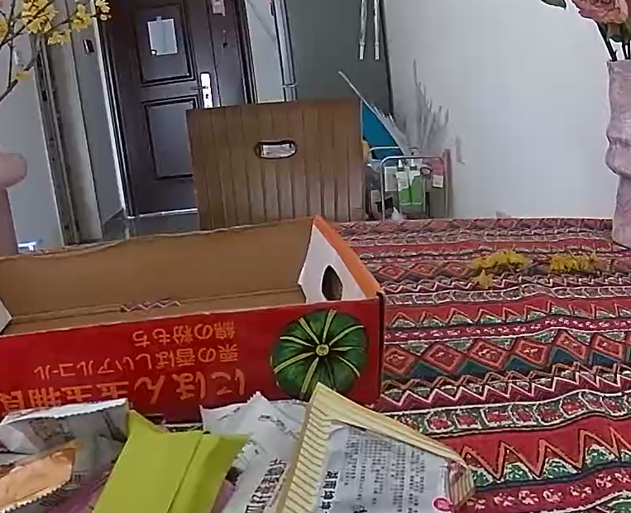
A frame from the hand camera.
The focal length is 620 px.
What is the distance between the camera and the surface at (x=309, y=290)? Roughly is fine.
approx. 21 in
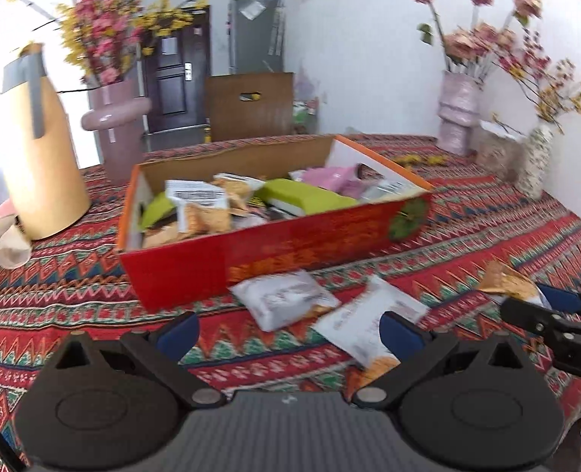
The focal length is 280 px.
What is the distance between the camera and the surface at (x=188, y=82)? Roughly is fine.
approx. 154 in
